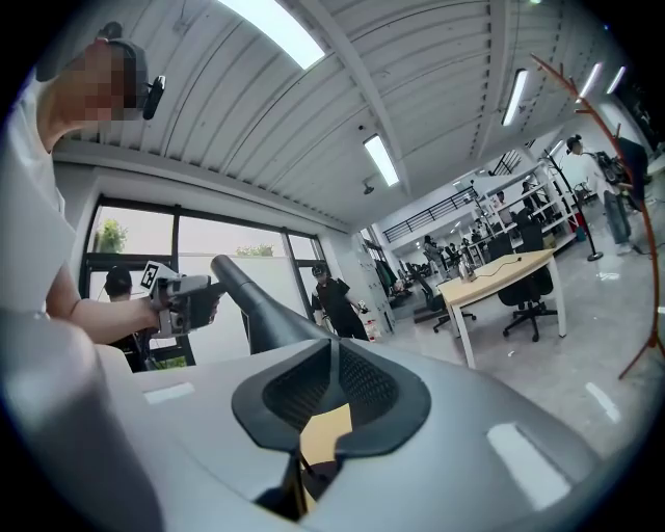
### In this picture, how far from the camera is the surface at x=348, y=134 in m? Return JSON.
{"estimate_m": 1.65}

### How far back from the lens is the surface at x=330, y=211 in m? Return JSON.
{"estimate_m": 3.31}

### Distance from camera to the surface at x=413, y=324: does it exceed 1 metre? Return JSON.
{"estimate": true}

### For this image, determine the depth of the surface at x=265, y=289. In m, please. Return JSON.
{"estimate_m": 2.02}

